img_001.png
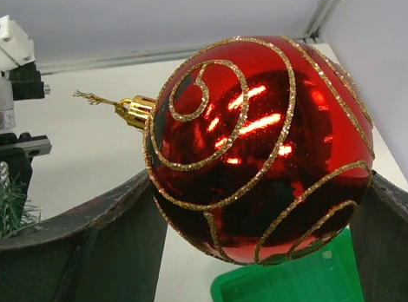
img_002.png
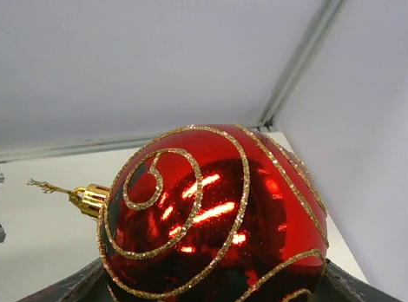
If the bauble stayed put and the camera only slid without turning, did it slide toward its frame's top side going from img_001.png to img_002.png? yes
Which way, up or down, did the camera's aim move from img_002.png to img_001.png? down
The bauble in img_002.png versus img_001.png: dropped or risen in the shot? dropped
